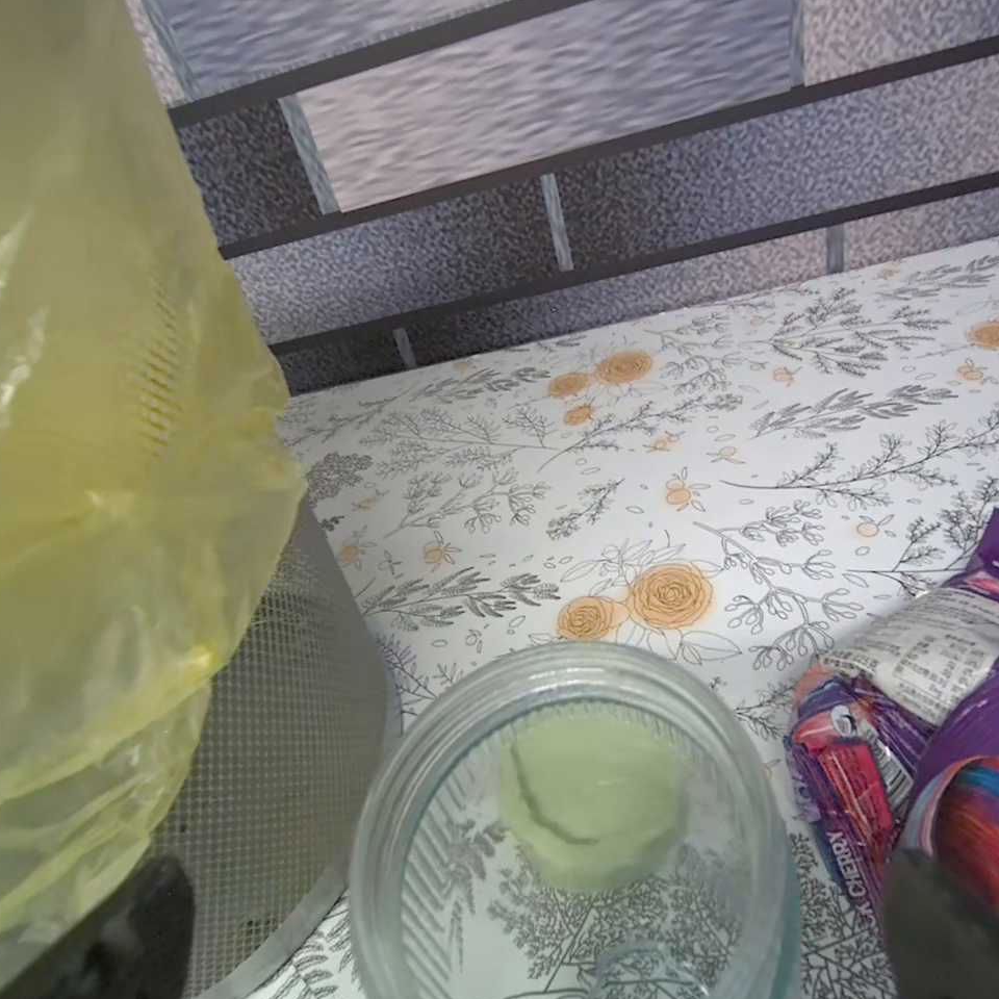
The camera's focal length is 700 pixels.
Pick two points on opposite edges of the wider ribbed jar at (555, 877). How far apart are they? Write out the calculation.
Real size ≈ 7.9 cm
Edge pixels: (350, 877), (793, 877)
Size in pixels = 793 − 350 = 443 px
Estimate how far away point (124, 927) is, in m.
0.081
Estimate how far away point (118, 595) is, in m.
0.145
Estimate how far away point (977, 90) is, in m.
0.490
